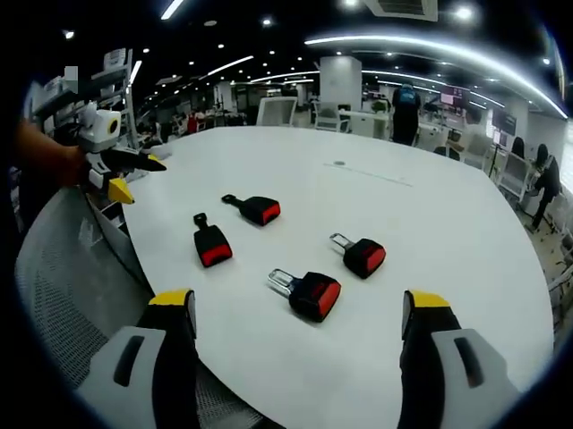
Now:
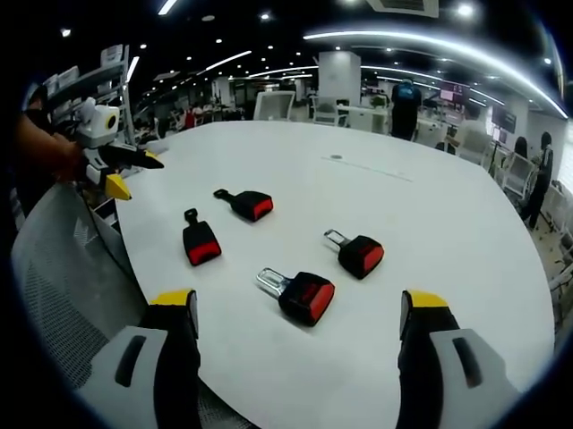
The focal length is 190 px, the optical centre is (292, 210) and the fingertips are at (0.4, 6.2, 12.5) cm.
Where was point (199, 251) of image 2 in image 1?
[211, 254]
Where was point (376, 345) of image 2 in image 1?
[379, 341]
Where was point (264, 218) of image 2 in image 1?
[272, 222]
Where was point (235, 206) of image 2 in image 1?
[243, 210]
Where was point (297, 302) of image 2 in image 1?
[306, 299]
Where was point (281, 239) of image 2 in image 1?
[289, 242]
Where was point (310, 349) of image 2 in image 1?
[316, 345]
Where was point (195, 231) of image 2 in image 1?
[206, 234]
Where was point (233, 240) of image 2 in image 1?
[243, 244]
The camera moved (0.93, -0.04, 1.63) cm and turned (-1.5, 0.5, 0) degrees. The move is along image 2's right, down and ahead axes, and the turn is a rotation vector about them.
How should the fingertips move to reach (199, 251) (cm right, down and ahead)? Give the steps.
Match in image 1: (211, 254)
Lens distortion: too large to triangulate
Depth by eye ≈ 23.8 cm
Right of the camera ≈ -13.1 cm
Down from the camera ≈ 5.8 cm
Offset = (right, down, depth) - fingertips = (-13.1, 5.8, 23.8) - (0.4, 6.2, 12.5) = (-13.5, -0.4, 11.3) cm
Between the fingers? no
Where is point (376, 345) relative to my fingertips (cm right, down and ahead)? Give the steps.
Match in image 1: (379, 341)
Lens distortion: too large to triangulate
Depth by eye ≈ 14.6 cm
Right of the camera ≈ 8.8 cm
Down from the camera ≈ 14.2 cm
Offset = (right, down, depth) - fingertips = (8.8, 14.2, 14.6) - (0.4, 6.2, 12.5) = (8.4, 8.0, 2.1) cm
Between the fingers? no
